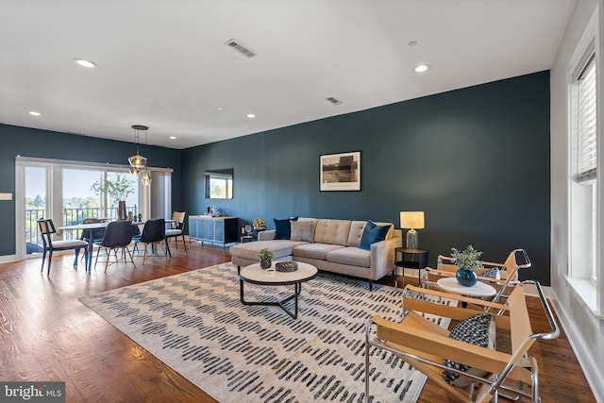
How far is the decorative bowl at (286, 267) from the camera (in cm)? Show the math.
Edges: (275, 266), (298, 266)
Physical span ≈ 27.4 cm
Apparent span = 298 - 275 = 23 px
Focal length ≈ 280 px
Depth = focal length · physical span / apparent span = 280 · 27.4 / 23 = 333.6 cm
